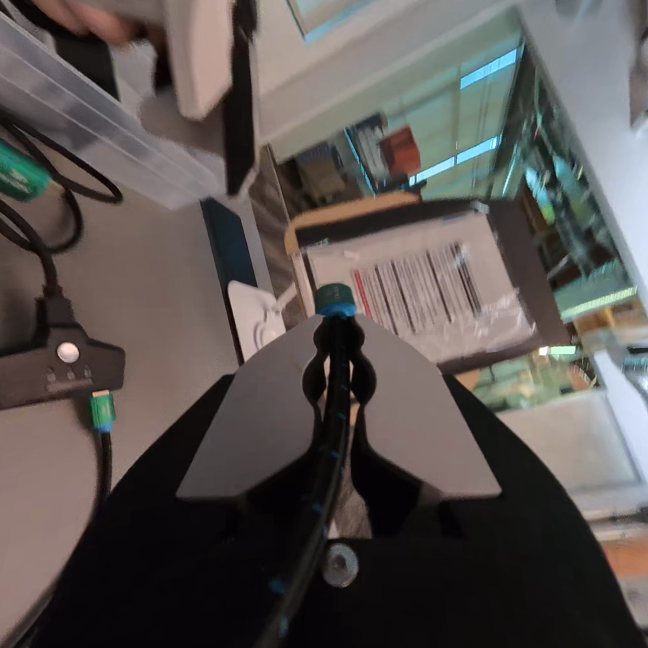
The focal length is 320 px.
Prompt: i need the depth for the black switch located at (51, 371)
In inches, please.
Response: ~10.2 in

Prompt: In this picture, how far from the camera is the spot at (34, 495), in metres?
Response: ~0.243 m

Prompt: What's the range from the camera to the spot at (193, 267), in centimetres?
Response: ~49.6 cm

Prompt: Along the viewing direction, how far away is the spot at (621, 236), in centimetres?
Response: ~223.5 cm

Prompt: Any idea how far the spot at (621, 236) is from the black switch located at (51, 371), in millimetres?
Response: ~3148 mm

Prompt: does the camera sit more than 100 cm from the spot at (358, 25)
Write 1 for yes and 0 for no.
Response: 1

